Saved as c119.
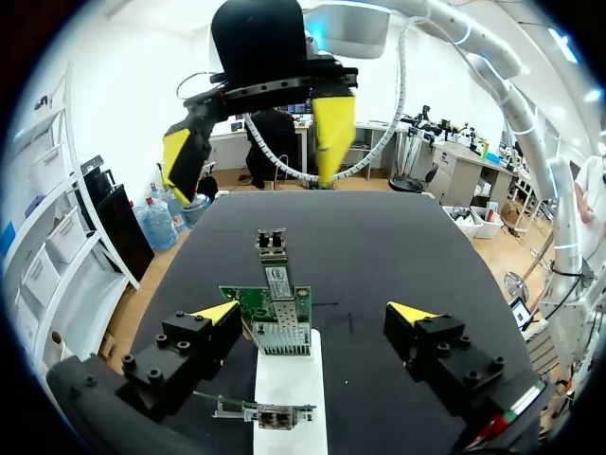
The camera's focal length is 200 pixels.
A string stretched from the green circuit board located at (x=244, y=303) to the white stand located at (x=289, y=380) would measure 12.9 cm.
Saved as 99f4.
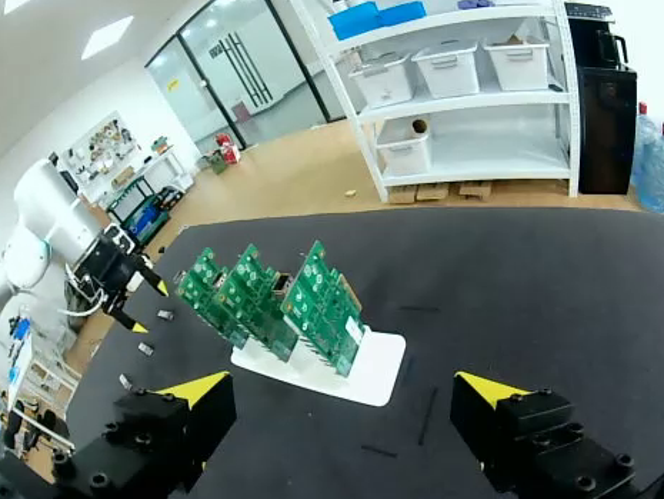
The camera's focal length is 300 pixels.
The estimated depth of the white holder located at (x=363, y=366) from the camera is 29.0 cm.
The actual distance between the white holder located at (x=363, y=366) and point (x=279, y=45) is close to 361.9 cm.
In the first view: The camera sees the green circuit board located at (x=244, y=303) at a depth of 13.8 cm.
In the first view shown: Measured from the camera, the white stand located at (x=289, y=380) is 18.3 cm away.
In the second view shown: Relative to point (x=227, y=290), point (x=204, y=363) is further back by 16.1 cm.
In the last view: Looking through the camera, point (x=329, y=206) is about 204.6 cm away.
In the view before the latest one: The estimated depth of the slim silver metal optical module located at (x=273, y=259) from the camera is 11.3 cm.
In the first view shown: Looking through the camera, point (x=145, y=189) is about 159.3 cm away.
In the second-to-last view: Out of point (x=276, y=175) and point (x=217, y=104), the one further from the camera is point (x=276, y=175).
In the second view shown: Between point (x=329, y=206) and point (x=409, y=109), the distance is 92.8 cm.
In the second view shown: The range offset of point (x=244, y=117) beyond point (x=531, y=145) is 245.6 cm.
